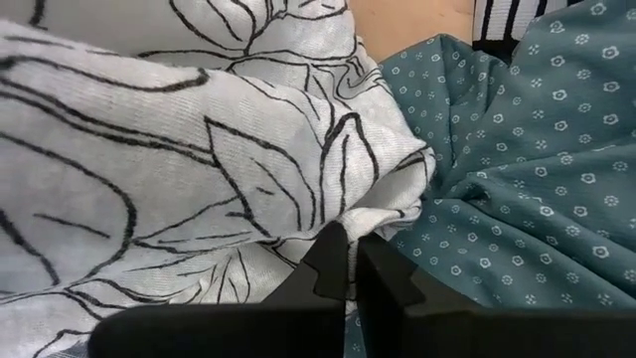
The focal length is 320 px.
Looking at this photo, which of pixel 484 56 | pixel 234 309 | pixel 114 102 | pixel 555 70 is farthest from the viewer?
pixel 484 56

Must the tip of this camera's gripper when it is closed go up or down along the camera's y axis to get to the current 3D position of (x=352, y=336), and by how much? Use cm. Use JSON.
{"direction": "down", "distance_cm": 4.0}

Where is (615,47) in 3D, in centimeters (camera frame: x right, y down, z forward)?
(7.8, -3.6, 8.4)

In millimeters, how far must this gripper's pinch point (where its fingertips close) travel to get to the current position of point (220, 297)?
63

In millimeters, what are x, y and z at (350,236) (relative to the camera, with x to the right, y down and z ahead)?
(9, 16, 94)

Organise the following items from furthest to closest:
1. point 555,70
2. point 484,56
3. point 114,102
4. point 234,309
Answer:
point 484,56 → point 555,70 → point 114,102 → point 234,309

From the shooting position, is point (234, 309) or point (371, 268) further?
point (371, 268)

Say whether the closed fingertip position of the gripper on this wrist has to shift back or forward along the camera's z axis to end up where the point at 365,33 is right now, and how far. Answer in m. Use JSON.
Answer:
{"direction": "forward", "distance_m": 0.053}

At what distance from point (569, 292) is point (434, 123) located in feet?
0.244

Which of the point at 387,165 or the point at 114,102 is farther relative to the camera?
the point at 387,165

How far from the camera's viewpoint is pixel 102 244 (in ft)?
0.226

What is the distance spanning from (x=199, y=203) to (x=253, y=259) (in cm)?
5.8

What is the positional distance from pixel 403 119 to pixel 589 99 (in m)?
0.060

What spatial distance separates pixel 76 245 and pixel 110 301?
55 millimetres

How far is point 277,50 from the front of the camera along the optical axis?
0.127 m

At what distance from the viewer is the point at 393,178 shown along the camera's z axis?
11.2cm

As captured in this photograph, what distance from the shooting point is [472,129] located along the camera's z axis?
0.121 meters

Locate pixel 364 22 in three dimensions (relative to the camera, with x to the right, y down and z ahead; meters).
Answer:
(0.022, -0.081, 0.162)

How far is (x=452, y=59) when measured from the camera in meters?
0.136

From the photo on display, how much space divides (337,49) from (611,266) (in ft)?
0.381

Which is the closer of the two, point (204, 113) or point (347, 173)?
point (204, 113)

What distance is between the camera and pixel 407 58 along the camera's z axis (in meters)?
0.144

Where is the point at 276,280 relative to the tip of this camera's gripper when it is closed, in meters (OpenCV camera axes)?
(-0.028, 0.022, 0.019)

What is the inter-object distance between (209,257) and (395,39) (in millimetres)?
129

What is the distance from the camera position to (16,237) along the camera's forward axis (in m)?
0.061

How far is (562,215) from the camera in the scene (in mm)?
94

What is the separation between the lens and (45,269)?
6.7 cm
